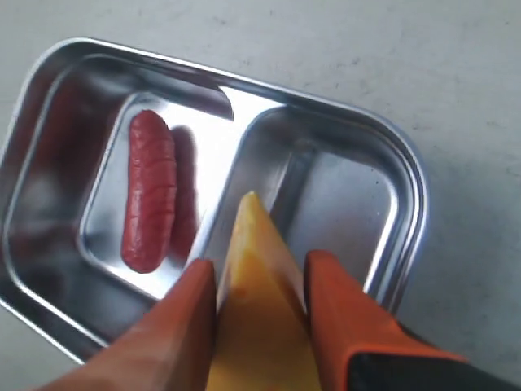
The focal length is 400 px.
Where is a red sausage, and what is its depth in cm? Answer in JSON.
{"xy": [152, 185], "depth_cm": 23.5}
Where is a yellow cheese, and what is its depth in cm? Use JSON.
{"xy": [264, 366], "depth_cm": 9.0}
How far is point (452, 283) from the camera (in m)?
0.19
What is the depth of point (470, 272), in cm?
18.7
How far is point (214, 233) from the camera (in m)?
0.19
